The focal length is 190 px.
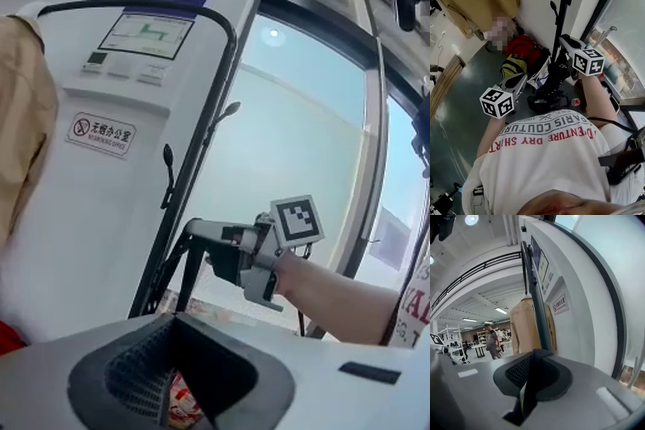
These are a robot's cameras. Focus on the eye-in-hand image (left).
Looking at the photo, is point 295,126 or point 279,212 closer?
point 279,212

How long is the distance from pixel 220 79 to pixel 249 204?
0.654 meters

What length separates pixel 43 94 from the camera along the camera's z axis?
1.326 ft

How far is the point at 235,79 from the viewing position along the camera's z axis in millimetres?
924

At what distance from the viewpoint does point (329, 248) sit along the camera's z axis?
102.5cm

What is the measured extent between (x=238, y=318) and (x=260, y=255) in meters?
0.911

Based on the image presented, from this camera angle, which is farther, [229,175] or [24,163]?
[229,175]

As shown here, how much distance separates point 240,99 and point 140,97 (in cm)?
61.6

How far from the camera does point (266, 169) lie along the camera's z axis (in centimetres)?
95.1

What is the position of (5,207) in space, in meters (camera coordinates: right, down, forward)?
(-0.674, -0.035, 0.373)

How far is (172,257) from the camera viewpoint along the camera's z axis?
1.069ft

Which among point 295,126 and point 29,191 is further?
point 295,126

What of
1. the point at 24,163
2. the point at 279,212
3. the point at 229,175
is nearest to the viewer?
the point at 279,212

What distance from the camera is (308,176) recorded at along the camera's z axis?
0.992 m

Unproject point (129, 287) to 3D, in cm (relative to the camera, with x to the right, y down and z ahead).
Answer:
(-26.8, 23.4, 52.2)

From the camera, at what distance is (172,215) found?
1.089ft

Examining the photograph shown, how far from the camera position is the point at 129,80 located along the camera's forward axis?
49.0cm

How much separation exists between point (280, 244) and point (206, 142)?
0.742 feet

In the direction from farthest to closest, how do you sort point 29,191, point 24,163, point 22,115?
point 29,191, point 24,163, point 22,115

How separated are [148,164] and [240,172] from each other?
0.510 m

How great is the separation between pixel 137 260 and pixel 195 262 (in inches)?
12.46

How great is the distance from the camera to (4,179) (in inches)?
13.46

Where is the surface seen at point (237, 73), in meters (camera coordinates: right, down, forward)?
(0.155, -0.789, 0.925)
